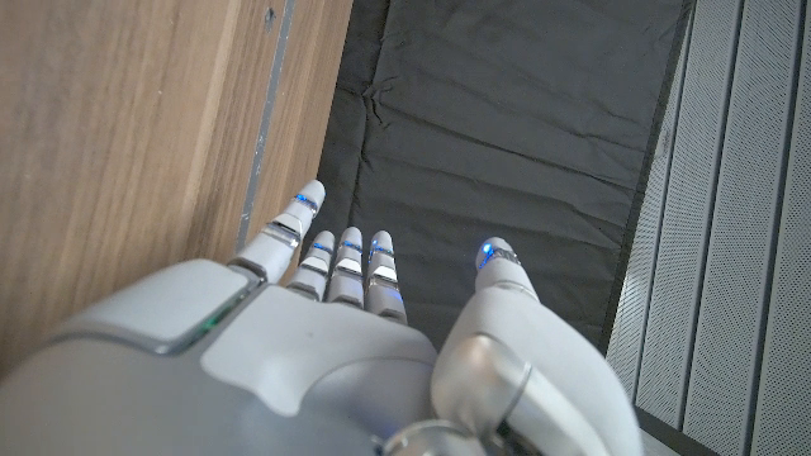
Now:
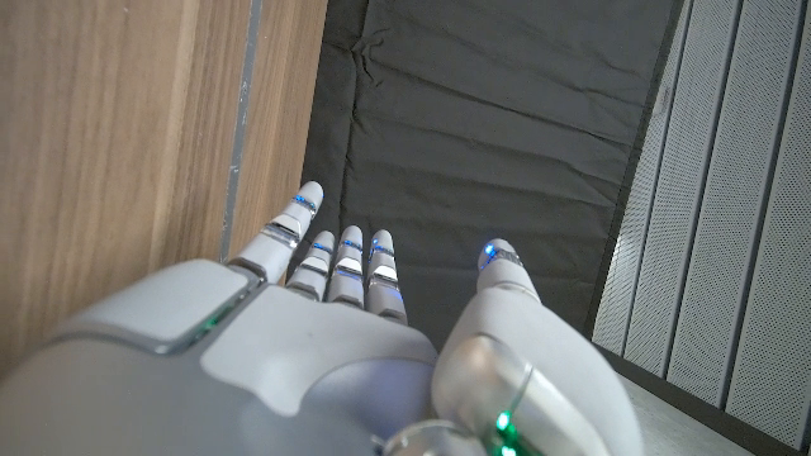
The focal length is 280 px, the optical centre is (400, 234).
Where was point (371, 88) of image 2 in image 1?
[380, 129]
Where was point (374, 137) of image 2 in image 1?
[381, 175]
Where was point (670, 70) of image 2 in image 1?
[670, 115]
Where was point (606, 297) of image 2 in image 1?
[614, 337]
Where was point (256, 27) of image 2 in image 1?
[275, 86]
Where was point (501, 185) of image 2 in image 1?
[505, 224]
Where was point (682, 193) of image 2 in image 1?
[688, 234]
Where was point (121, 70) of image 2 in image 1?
[149, 145]
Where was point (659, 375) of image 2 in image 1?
[675, 426]
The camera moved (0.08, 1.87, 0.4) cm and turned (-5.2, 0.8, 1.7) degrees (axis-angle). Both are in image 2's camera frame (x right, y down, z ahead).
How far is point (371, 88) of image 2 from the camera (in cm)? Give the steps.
Match in image 1: (380, 129)
Lens distortion: small, but non-square pixels can throw off triangulation
Estimated depth ≈ 59.4 cm
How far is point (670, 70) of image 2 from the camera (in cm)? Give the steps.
Match in image 1: (670, 115)
Lens distortion: small, but non-square pixels can throw off triangulation
Estimated depth ≈ 140.6 cm
